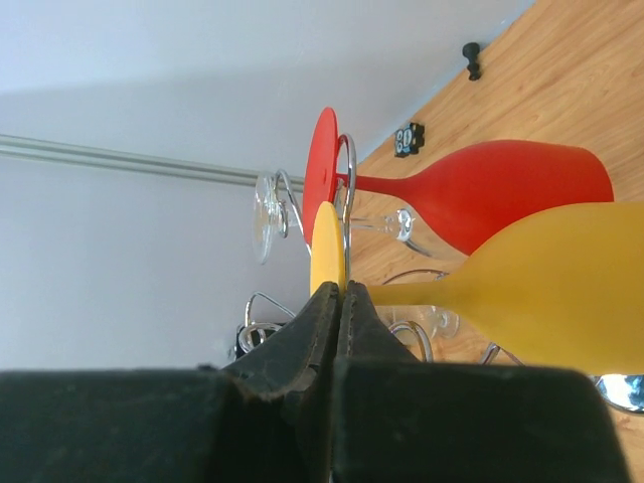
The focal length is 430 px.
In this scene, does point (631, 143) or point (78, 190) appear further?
point (78, 190)

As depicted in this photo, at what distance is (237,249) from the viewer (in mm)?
997

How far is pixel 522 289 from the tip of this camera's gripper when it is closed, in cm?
7.3

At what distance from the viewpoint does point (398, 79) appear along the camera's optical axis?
0.697m

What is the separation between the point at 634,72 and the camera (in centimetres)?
40.2

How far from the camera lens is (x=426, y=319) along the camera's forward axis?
699mm

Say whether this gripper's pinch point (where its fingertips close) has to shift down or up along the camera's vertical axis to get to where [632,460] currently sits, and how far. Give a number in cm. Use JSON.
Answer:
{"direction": "down", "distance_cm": 18.7}

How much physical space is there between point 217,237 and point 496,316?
2.869 ft

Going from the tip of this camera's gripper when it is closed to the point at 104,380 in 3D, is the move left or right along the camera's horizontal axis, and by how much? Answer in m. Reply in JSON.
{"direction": "left", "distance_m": 0.023}

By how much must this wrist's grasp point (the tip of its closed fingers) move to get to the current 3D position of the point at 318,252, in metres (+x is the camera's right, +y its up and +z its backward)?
(-0.007, 0.013, -0.031)

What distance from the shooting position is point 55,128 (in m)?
0.836

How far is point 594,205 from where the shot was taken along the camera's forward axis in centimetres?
18.0

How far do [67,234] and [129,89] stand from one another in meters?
0.337

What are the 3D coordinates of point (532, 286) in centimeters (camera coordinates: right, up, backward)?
(8.2, -1.7, -16.1)

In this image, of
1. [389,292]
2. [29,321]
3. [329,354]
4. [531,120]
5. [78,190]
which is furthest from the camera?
[78,190]

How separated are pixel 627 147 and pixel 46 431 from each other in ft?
1.649

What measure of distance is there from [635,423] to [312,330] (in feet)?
1.420

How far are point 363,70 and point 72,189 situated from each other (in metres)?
0.631

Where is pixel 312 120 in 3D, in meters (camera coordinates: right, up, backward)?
(-0.016, 0.228, -0.815)

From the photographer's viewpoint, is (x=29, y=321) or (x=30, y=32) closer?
(x=30, y=32)

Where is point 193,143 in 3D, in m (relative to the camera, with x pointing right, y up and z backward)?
(-0.259, 0.200, -0.899)

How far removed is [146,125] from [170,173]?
15.6 cm

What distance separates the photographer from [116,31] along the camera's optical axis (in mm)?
602

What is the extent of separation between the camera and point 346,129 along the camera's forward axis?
84.6 centimetres

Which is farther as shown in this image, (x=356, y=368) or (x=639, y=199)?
(x=639, y=199)

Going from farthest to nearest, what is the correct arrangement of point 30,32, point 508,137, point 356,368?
point 30,32, point 508,137, point 356,368

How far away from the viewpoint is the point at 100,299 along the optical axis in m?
0.872
